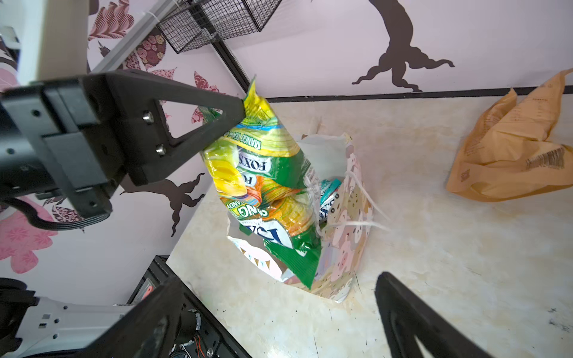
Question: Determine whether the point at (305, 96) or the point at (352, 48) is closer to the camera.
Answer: point at (352, 48)

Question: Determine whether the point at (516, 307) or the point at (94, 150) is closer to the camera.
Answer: point at (94, 150)

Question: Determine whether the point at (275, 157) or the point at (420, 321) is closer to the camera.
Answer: point at (420, 321)

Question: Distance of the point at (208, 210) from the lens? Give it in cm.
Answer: 72.1

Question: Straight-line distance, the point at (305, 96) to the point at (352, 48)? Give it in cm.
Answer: 25.7

